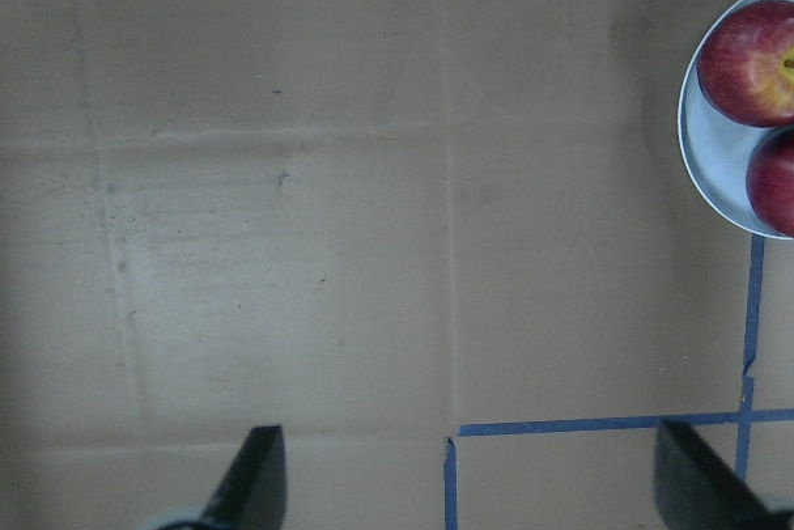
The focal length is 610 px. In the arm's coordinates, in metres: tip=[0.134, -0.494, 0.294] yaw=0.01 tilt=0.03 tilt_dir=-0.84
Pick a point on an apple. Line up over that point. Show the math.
Apple: pixel (768, 58)
Spot straight below the gripper: (432, 248)
Gap right in the image ~ 0.202 m
Gap up in the image ~ 0.124 m
Image right, in the arm's axes = (cos(yaw), sin(yaw)) = (cos(0.01), sin(0.01)) = (1.000, 0.010)
Image up, in the arm's axes = (-sin(yaw), cos(yaw)) = (-0.010, 1.000)
Move = gap right * image right + gap up * image up = 0.202 * (1.000, 0.010) + 0.124 * (-0.010, 1.000) = (0.201, 0.126) m
Target = tip + move = (0.134, -0.494) + (0.201, 0.126) = (0.335, -0.368) m
Length of the move = sqrt(0.201**2 + 0.126**2) = 0.237 m
Lined up before moving (within 0.02 m)? 0.237 >= 0.02, so no
